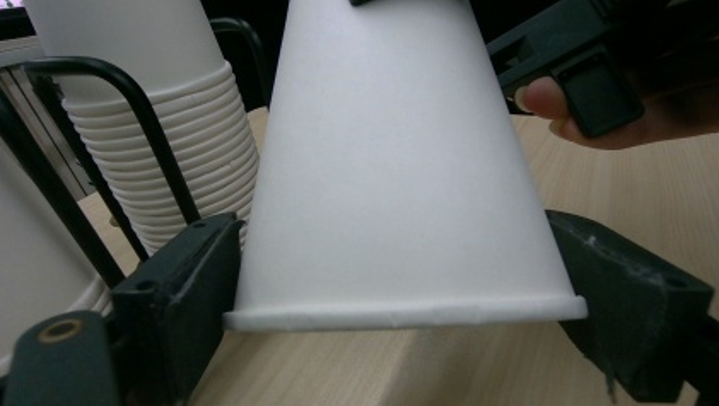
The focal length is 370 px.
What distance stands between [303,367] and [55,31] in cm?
16.5

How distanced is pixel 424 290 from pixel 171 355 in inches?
1.75

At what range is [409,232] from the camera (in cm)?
6.7

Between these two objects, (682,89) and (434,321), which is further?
(682,89)

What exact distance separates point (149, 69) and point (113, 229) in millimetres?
200

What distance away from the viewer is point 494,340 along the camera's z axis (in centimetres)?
16.0

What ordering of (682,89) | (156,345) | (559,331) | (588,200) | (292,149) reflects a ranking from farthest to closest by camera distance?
(588,200)
(559,331)
(682,89)
(292,149)
(156,345)

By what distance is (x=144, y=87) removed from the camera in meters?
0.147

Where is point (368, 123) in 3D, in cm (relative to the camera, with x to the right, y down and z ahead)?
(0.2, -1.6, 7.7)

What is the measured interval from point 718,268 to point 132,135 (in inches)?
10.80

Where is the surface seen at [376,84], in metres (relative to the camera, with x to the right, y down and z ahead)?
(0.004, -0.026, 0.080)

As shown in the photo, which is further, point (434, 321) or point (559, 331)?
point (559, 331)

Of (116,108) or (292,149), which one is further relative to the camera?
(116,108)

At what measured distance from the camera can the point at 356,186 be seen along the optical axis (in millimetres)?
72

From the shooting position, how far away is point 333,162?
0.076m

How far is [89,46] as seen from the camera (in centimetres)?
13.8

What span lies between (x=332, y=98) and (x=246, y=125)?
0.403ft

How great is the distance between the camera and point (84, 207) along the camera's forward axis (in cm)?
33.5

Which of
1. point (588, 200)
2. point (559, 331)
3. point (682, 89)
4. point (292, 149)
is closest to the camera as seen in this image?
point (292, 149)

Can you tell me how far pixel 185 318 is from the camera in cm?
6.6

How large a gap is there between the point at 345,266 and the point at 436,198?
21mm

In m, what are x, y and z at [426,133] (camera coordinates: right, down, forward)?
(0.014, -0.014, 0.075)

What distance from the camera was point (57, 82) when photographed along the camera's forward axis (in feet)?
0.512
